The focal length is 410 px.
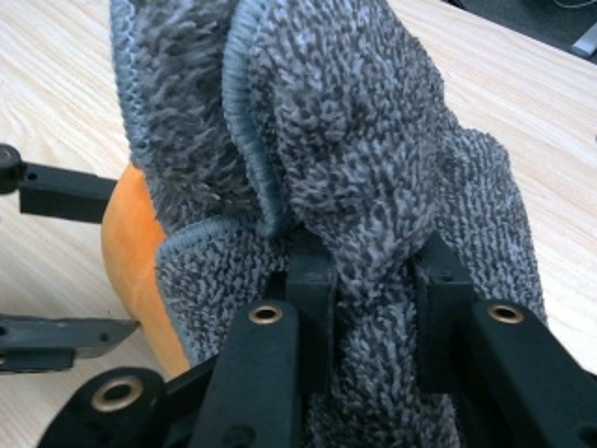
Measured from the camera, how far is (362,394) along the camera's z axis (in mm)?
78

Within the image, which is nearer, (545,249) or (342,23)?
(342,23)

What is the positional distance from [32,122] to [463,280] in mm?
314

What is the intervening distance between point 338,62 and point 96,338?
0.375 feet

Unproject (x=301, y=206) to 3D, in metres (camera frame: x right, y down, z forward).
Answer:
(0.001, -0.004, 0.081)

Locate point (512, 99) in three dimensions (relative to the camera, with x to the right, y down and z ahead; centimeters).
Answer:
(16.6, -9.7, 30.4)

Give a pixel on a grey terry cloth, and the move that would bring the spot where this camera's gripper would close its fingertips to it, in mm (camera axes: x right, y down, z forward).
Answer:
(351, 140), offset (-6, -22, -36)

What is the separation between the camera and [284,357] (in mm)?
60

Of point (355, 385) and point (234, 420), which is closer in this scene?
point (234, 420)

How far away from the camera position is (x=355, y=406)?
0.079 metres

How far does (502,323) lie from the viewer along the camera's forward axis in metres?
0.066

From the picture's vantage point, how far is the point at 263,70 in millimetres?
72

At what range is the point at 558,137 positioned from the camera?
28.2cm

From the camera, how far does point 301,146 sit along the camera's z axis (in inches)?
2.95

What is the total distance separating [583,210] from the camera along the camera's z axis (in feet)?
0.807

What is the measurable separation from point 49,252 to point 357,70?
0.731ft

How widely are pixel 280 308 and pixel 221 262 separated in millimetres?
25
